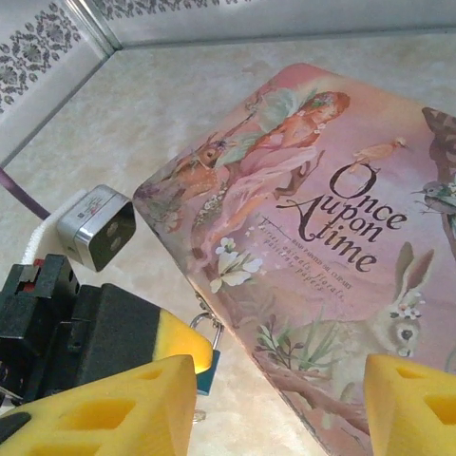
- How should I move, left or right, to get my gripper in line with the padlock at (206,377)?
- From what I can see, left.
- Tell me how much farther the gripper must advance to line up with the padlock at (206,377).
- 8.4 cm from the fingertips.
